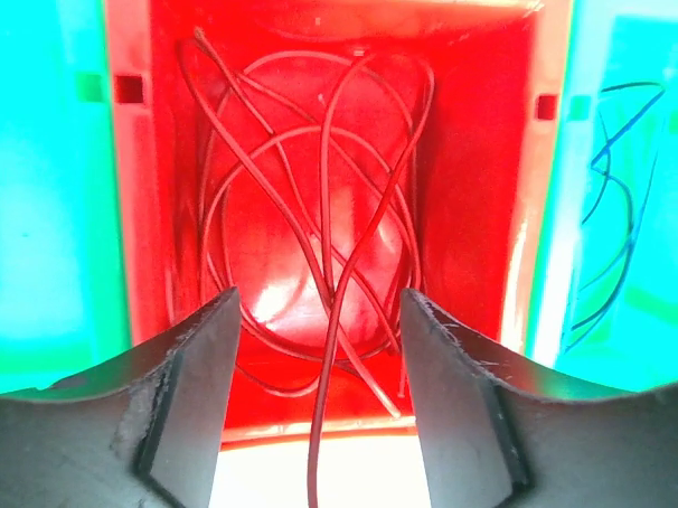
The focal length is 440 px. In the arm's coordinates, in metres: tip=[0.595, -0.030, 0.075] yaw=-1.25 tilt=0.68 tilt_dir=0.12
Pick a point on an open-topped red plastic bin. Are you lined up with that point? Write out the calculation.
Open-topped red plastic bin: pixel (488, 31)
Going straight down, the gripper lands at: (303, 261)
Gap right in the picture ≈ 0.054 m
Gap up in the picture ≈ 0.084 m
Picture right, in the arm's axes = (cos(yaw), sin(yaw)) = (cos(-1.25), sin(-1.25)) = (0.315, -0.949)
Picture up, in the arm's axes = (-sin(yaw), cos(yaw)) = (0.949, 0.315)
Move = gap right * picture right + gap up * picture up = 0.054 * (0.315, -0.949) + 0.084 * (0.949, 0.315) = (0.097, -0.025) m
Target = tip + move = (0.595, -0.030) + (0.097, -0.025) = (0.692, -0.055) m
Length of the move = sqrt(0.097^2 + (-0.025)^2) = 0.100 m
Lined up (within 0.02 m)? 0.100 >= 0.02, so no
